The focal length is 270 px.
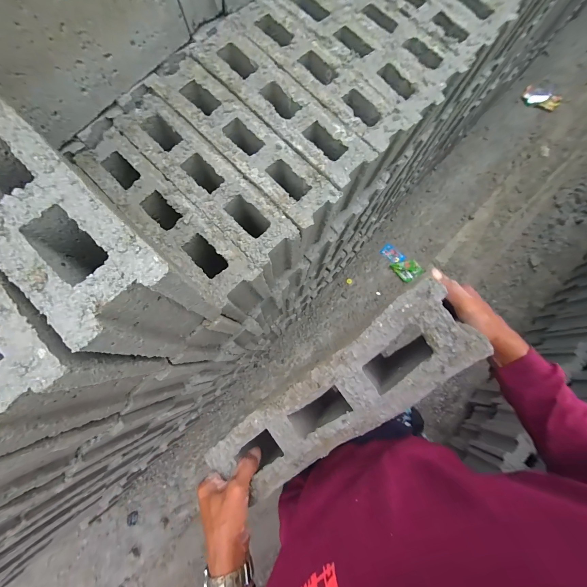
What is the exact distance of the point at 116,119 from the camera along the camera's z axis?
1.679 feet

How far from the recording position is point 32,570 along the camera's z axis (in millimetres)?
1207

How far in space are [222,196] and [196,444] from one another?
130.0cm

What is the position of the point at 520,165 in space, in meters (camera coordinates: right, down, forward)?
(1.354, -0.764, 1.627)

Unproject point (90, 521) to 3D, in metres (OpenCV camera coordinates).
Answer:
(-0.818, 0.916, 1.098)

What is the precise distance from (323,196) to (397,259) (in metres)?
1.178

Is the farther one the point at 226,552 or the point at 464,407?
the point at 464,407

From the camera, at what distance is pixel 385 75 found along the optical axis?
0.544 metres

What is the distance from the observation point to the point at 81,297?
22.2cm

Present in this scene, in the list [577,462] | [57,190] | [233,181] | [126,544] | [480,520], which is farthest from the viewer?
[126,544]

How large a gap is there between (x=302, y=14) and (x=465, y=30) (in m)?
0.338

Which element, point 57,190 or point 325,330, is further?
point 325,330

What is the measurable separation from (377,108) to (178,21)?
40.7cm

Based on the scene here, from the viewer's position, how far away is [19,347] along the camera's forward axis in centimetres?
21.7

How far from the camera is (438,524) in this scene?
22.3 cm

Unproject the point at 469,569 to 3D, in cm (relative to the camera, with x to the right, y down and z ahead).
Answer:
(11.9, 18.6, 18.4)

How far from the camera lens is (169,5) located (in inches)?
19.09

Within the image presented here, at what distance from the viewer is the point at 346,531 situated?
0.849ft

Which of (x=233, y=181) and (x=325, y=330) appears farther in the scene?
(x=325, y=330)

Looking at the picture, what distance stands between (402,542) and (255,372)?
3.965 ft

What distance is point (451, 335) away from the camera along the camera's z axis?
0.281 meters

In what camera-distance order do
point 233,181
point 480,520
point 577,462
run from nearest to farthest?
point 480,520
point 577,462
point 233,181

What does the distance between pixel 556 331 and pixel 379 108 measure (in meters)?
1.218
